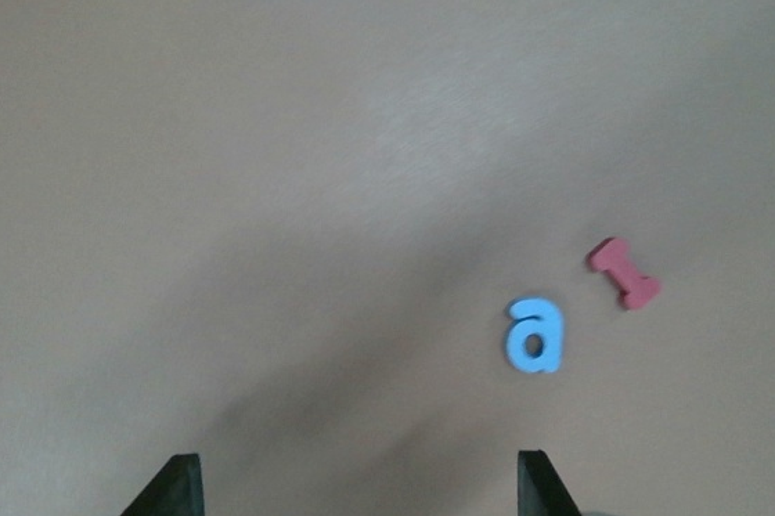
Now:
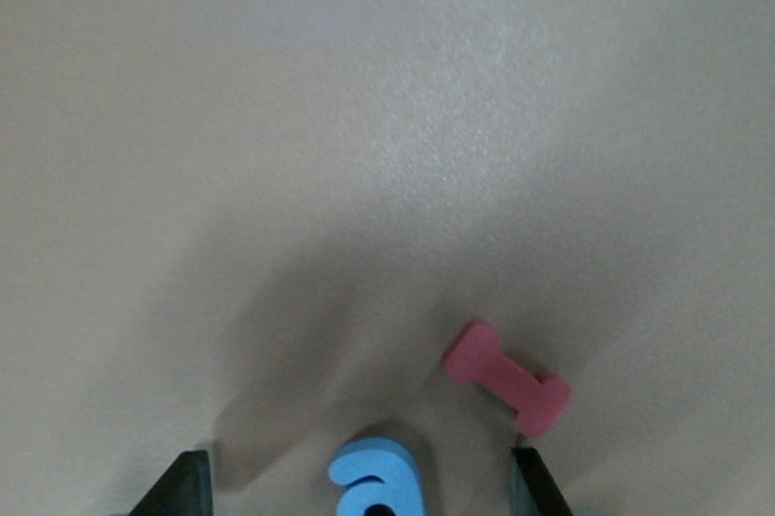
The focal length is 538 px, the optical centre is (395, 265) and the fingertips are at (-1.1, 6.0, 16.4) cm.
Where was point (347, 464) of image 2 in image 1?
[522, 306]
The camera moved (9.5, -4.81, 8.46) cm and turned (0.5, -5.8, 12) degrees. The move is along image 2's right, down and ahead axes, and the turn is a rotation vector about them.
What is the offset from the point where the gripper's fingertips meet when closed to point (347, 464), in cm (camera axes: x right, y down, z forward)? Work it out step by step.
Same point in image 1: (522, 306)
Lens distortion: small
With the camera's turn undone = (522, 306) rotated by (-0.5, 5.8, -12) degrees = (587, 278)
Disparity in x = 587 - 347 = 240 px
Pixels from centre = 587 - 395 = 192 px
Depth = (focal length × move right - pixels from centre × move ahead) / disparity = (538 × 9.5 - 192 × 8.46) / 240 = (5111 - 1624.32) / 240 = 3486.68 / 240 = 14.5 cm
Right of the camera = (x - centre x) × depth / focal length = (347 - 395) × 14.5 / 538 = -1.3 cm
Down from the camera = (y - centre y) × depth / focal length = (464 - 265) × 14.5 / 538 = 5.4 cm
Offset = (right, down, depth) - fingertips = (-1.3, 5.4, 14.5) - (-1.1, 6.0, 16.4) = (-0.2, -0.6, -1.9) cm
Between the fingers? yes
